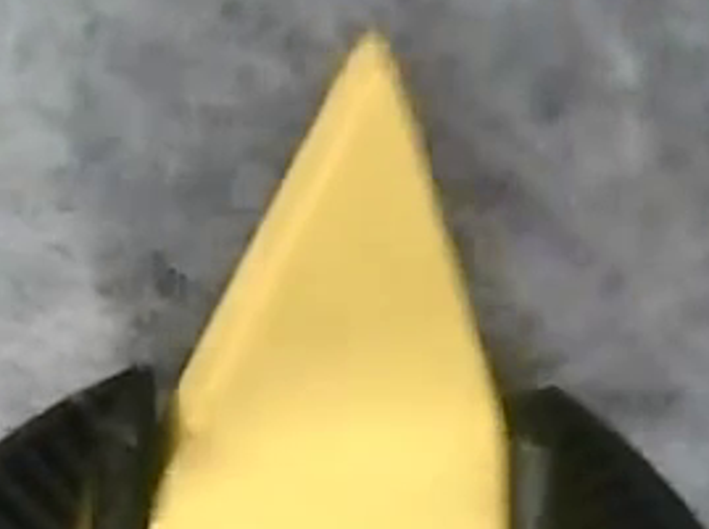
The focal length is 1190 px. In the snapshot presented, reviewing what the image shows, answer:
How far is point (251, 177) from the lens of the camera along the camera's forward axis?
11.1 centimetres

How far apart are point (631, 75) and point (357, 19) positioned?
0.025m

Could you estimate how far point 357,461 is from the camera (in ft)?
0.387

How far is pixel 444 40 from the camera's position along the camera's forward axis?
0.105m

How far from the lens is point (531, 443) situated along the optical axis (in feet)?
0.370

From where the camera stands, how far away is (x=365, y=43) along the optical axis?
0.104m

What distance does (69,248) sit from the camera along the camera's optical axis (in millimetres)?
114

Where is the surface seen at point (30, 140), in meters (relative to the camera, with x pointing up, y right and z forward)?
(0.011, -0.030, 0.108)

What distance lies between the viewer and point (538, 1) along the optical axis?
0.103 metres

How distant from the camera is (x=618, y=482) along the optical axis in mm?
108

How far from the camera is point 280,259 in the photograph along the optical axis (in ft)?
0.362

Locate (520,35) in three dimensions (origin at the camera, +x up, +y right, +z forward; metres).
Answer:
(0.020, 0.014, 0.105)

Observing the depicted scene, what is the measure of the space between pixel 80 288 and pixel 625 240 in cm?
5.3

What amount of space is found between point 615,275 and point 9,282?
0.059 meters

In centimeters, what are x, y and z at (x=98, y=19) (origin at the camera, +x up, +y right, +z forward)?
(2.1, -2.2, 10.3)

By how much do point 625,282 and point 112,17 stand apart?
2.15 inches

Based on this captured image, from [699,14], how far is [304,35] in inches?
1.32
